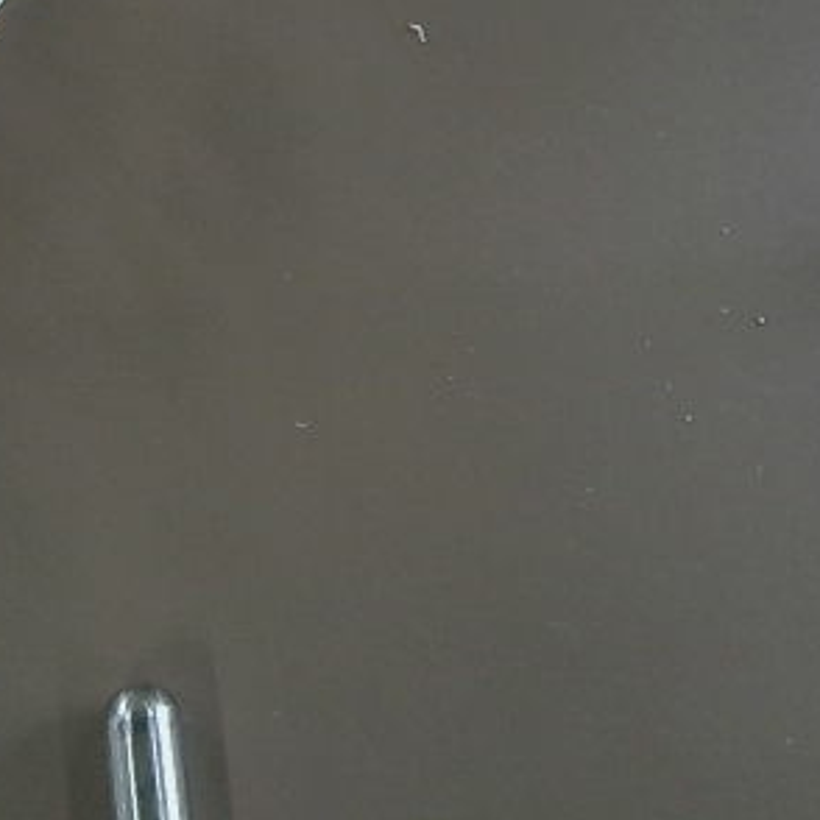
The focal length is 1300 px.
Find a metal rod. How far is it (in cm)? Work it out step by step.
Location: (146, 773)
Opposite edges: (112, 805), (184, 798)
Apparent span = √((184 - 112)² + (805 - 798)²) = 72 px
Physical span ≈ 2.2 cm
Distance from the camera = focal length · physical span / apparent span = 1300 · 2.2 / 72 = 39.7 cm
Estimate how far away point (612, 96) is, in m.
0.44
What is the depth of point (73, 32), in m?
0.43
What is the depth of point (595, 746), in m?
0.41
